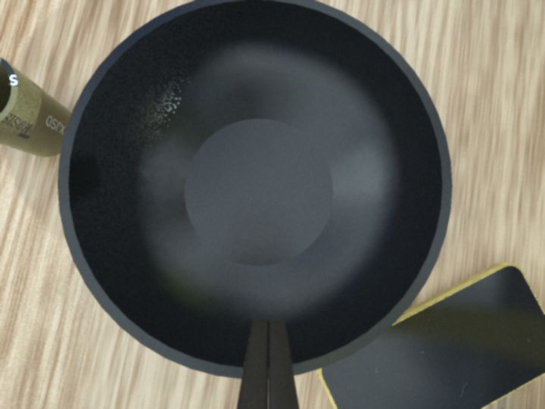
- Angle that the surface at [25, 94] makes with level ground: 89°
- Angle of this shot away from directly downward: 7°
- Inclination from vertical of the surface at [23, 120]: 2°
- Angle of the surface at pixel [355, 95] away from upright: 39°
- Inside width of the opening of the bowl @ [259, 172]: 17.9 centimeters
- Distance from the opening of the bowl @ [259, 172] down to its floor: 5.6 centimeters
